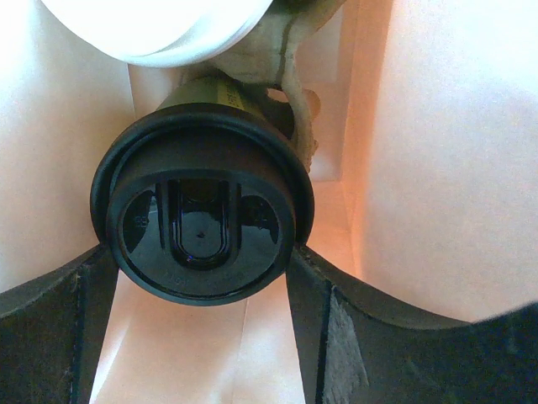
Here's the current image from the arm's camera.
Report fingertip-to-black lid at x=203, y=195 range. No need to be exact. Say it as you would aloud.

three centimetres

